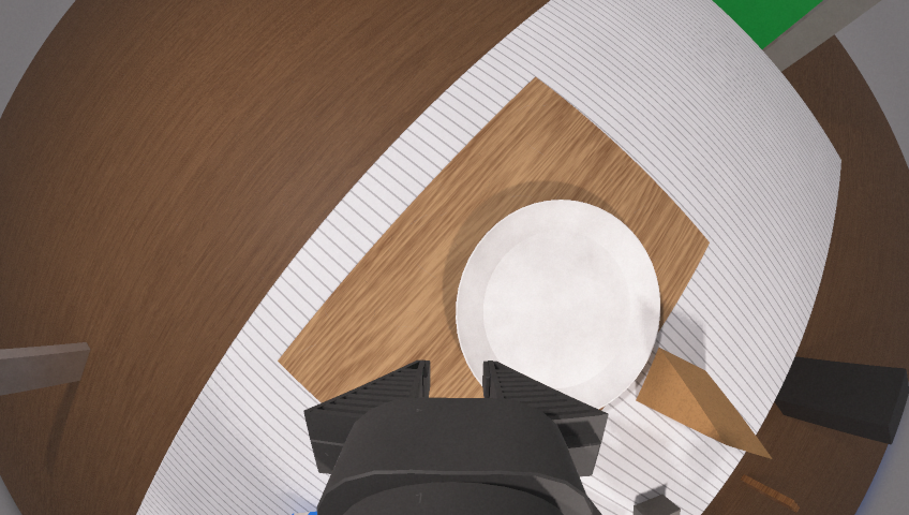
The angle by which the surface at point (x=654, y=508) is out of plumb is 0°.
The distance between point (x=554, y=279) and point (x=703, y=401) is 205 mm.
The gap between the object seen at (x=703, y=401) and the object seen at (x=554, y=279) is 28 mm.
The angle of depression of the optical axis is 84°.
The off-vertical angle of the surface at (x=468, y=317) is 54°.
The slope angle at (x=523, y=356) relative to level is 0°.
